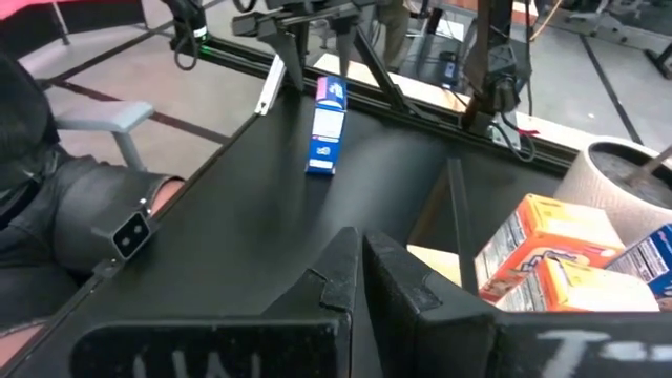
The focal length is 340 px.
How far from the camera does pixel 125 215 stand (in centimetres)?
36.0

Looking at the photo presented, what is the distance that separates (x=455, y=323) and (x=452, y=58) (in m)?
2.85

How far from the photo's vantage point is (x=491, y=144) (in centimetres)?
62.0

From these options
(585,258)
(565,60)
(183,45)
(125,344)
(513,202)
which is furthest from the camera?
(565,60)

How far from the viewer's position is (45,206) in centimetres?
60.0

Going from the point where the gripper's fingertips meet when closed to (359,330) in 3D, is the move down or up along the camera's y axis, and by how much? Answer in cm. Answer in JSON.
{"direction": "down", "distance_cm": 13.3}

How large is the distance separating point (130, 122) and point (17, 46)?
6.791 ft

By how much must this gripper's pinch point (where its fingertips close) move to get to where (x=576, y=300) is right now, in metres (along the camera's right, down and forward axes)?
(0.153, 0.057, 0.118)

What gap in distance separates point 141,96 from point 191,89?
28.1cm

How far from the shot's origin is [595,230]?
0.922ft

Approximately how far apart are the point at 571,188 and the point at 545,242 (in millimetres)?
197

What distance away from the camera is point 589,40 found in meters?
3.80

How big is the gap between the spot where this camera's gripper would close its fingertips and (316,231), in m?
0.34

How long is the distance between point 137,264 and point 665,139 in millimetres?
3372

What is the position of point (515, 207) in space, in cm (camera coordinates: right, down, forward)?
(28.3, 2.9, 53.2)

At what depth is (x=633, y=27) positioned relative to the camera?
11.712ft

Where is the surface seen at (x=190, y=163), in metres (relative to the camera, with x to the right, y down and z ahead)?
(-0.697, -0.123, 1.655)

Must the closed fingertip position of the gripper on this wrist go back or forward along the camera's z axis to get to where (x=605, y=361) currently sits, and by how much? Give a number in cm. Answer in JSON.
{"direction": "back", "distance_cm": 7.4}

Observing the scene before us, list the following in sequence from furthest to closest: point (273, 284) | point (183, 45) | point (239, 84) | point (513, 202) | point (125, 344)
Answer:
point (239, 84) > point (183, 45) > point (513, 202) > point (273, 284) > point (125, 344)

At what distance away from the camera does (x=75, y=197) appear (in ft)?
2.06

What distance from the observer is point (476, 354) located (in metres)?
0.04

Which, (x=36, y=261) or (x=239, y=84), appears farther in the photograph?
(x=239, y=84)

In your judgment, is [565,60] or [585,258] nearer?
[585,258]

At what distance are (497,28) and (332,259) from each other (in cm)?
53.3

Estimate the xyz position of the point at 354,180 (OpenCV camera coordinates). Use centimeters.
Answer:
(3.1, -1.3, 52.1)

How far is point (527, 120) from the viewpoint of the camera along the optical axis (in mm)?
701

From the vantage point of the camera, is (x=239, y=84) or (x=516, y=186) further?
(x=239, y=84)
